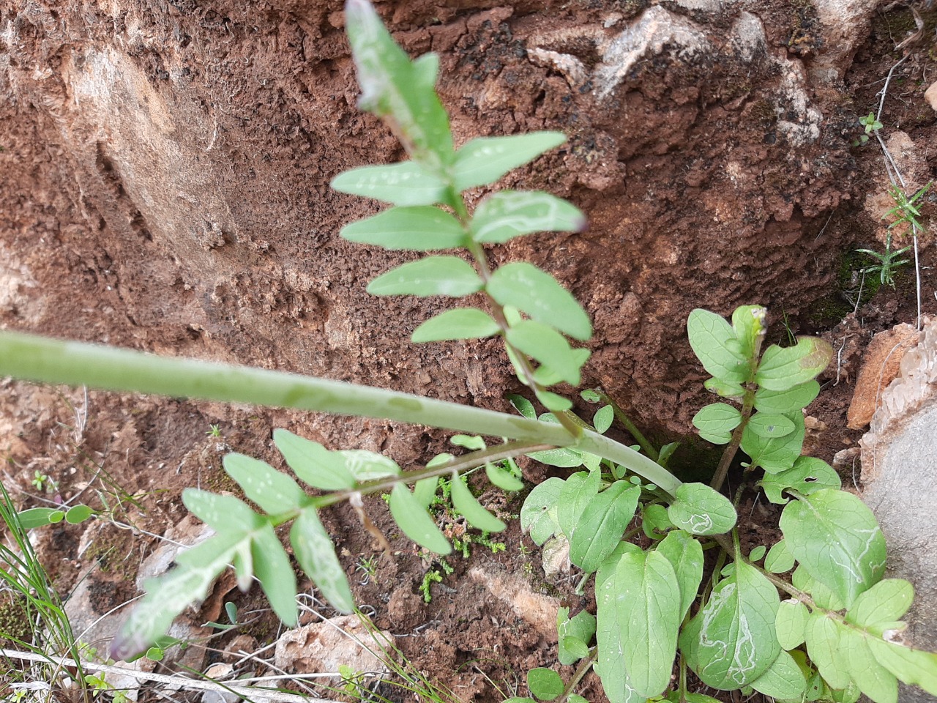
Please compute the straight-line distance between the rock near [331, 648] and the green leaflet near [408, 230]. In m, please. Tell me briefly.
0.208 metres
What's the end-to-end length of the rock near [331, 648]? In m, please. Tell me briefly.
0.044 metres or so.
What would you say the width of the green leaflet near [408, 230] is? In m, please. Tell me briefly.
Just about 0.009 metres.
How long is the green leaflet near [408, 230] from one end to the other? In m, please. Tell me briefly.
About 0.027 metres.
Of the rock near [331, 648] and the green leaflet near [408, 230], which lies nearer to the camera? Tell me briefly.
The green leaflet, by the look of it.
